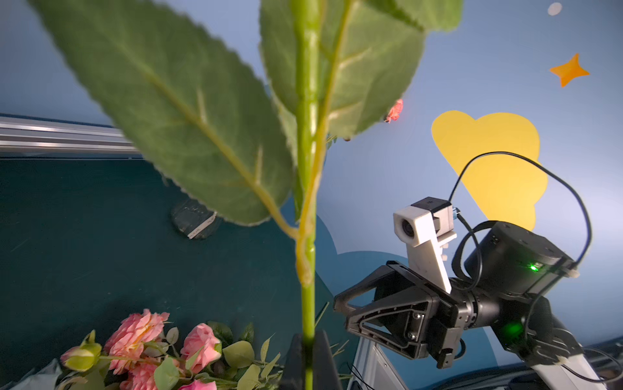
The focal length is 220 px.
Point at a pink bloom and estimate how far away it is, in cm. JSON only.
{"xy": [202, 340], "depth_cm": 34.0}
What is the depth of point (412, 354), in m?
0.22
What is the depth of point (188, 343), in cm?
34.0
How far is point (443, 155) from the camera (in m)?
0.59
